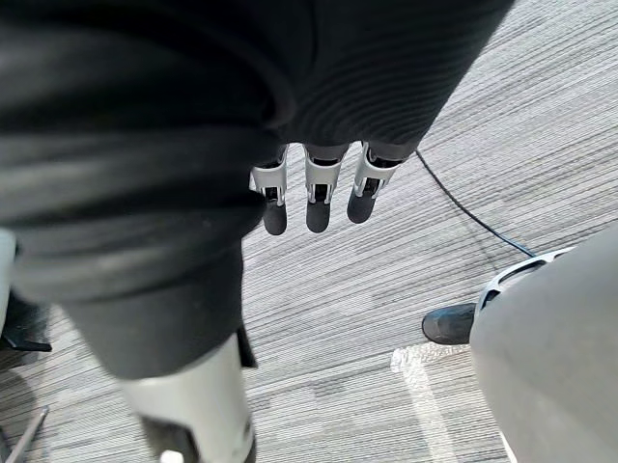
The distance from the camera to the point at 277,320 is 67.0 cm.
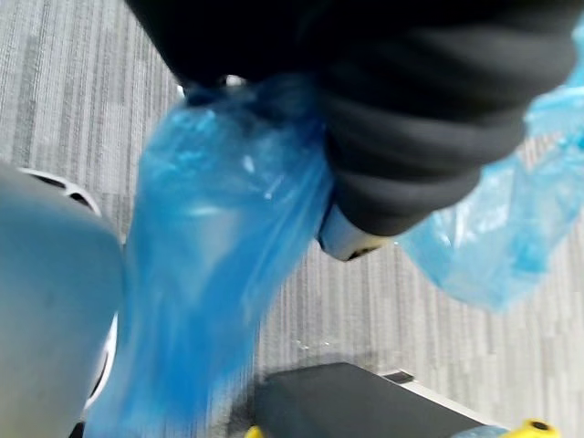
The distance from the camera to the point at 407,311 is 76.5 cm.
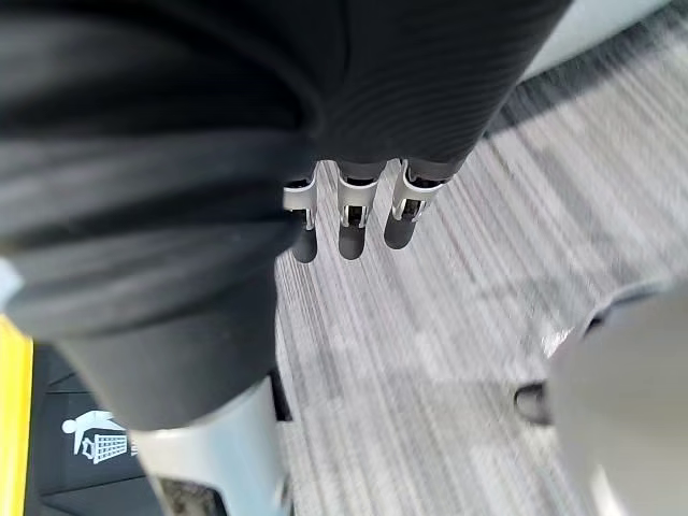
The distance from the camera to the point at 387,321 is 61.5 cm.
